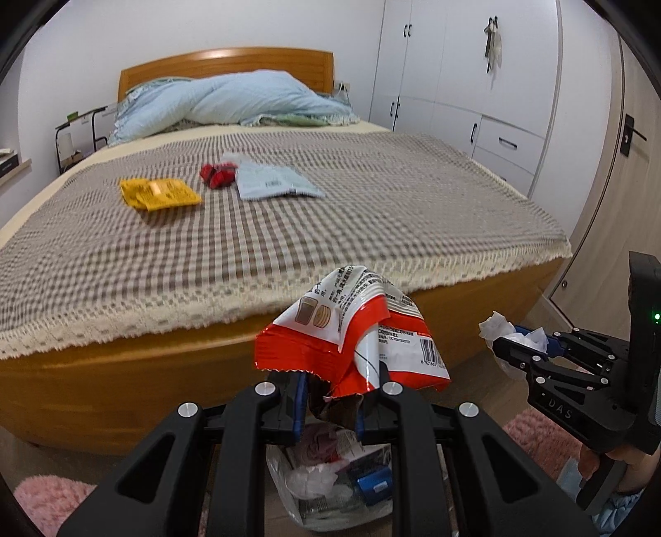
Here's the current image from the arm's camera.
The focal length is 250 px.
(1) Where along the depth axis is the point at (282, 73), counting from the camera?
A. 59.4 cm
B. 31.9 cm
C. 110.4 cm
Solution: C. 110.4 cm
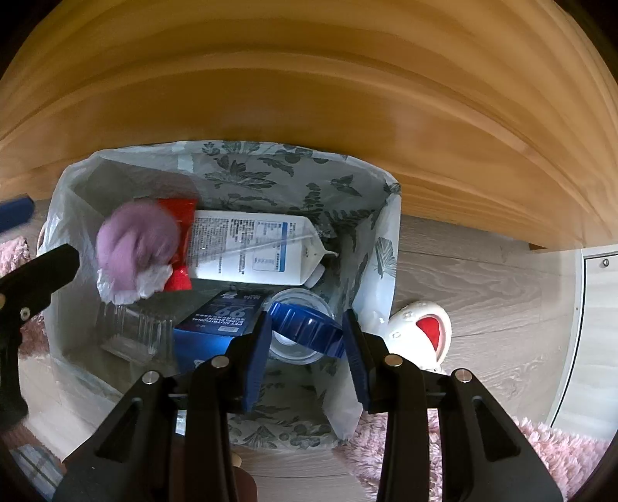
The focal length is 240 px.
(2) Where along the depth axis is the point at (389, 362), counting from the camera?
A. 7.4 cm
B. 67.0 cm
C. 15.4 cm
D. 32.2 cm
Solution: A. 7.4 cm
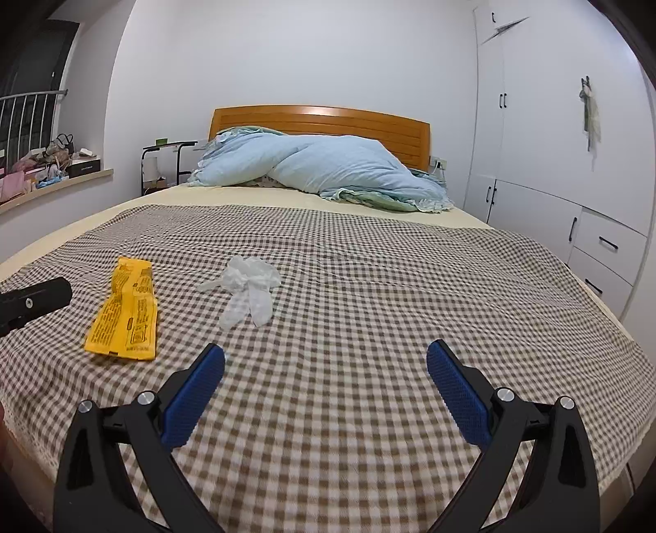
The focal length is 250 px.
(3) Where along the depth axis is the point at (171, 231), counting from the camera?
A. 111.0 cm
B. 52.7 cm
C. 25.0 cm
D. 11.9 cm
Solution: B. 52.7 cm
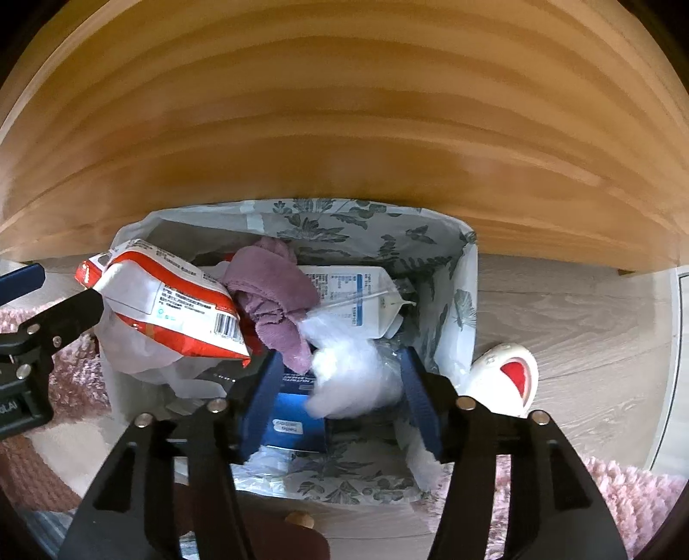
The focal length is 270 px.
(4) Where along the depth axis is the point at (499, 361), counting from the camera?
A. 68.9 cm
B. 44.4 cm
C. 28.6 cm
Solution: C. 28.6 cm
